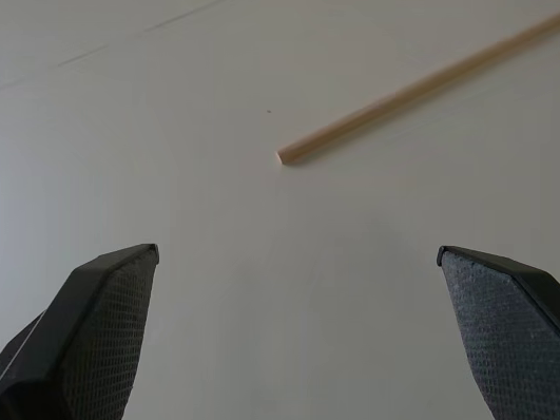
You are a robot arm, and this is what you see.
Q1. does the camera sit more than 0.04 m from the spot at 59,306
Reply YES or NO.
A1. YES.

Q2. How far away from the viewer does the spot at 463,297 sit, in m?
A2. 0.095 m.

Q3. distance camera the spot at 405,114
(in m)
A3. 0.228 m.

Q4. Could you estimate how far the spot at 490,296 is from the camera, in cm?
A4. 8.2 cm.

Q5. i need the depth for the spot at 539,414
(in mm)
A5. 67 mm.

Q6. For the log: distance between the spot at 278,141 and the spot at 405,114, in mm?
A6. 69 mm.

